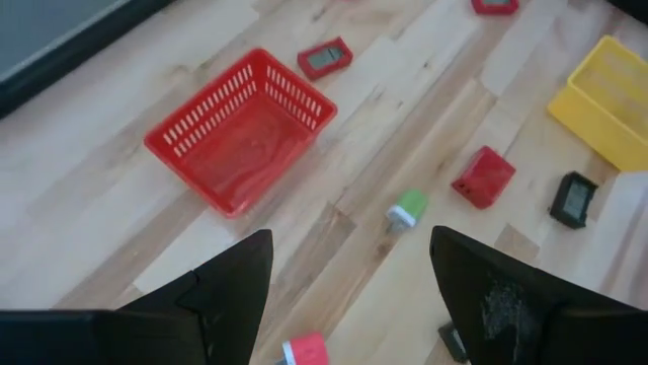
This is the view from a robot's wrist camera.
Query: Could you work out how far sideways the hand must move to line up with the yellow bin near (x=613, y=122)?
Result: right: 32.3 cm
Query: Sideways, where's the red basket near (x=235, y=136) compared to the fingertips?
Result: left: 11.3 cm
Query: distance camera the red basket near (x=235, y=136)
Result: 36.6 cm
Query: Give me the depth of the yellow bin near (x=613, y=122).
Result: 37.7 cm
